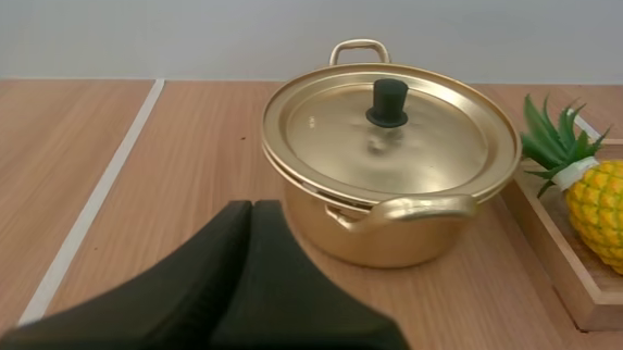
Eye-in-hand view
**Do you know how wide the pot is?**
6.5 inches

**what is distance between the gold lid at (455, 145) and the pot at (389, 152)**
1.8 inches

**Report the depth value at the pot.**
10.3 inches

